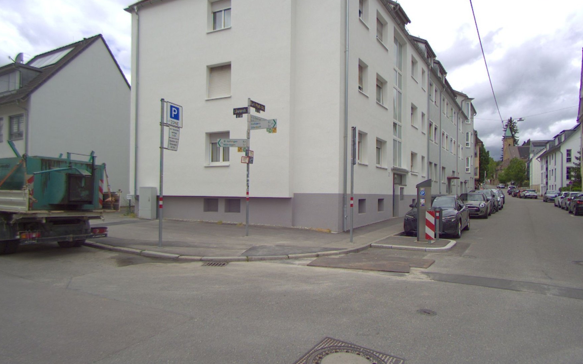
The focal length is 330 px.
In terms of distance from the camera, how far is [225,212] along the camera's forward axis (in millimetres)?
13799

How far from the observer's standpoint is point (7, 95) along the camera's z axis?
1911 centimetres

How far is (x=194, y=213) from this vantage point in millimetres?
14407

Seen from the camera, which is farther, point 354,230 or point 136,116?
point 136,116

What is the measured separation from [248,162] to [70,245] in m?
6.48

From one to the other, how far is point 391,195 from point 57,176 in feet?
48.7

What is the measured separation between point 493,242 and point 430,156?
16.5 metres

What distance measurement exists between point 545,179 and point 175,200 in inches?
2888

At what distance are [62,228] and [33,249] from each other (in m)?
1.26

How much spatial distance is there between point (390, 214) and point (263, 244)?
398 inches

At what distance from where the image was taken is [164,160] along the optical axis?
14820 millimetres

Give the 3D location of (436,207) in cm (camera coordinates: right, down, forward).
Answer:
(417, 72, 958)

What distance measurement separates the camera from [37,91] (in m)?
19.0

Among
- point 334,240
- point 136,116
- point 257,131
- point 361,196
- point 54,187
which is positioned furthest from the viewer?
point 136,116

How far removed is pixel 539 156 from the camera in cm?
6983

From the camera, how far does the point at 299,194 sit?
12.6 meters

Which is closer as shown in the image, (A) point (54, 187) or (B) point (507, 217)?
(A) point (54, 187)

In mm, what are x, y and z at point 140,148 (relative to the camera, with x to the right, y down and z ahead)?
(-7104, -1523, 15379)

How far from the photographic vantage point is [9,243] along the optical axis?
7.48 m

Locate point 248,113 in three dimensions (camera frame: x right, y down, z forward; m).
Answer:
(-1.38, -2.11, 10.61)

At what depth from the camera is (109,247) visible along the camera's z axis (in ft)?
27.5

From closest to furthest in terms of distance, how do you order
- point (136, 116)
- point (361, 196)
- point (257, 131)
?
point (257, 131), point (361, 196), point (136, 116)

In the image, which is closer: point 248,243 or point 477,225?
point 248,243
